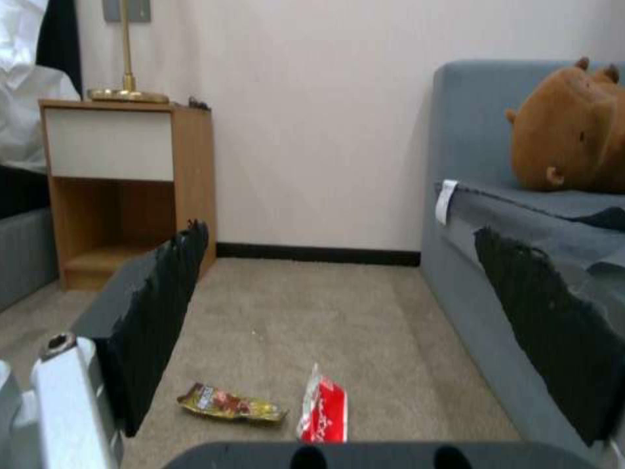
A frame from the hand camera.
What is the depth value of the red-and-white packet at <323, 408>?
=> 59.9 cm
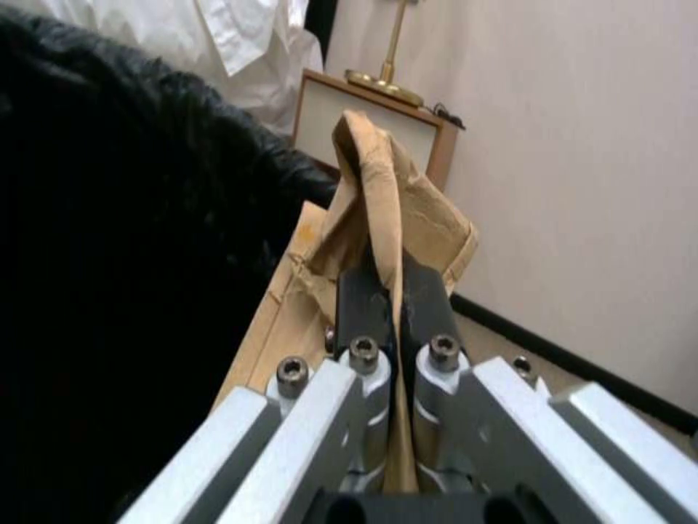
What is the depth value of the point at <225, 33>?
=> 67.4 cm
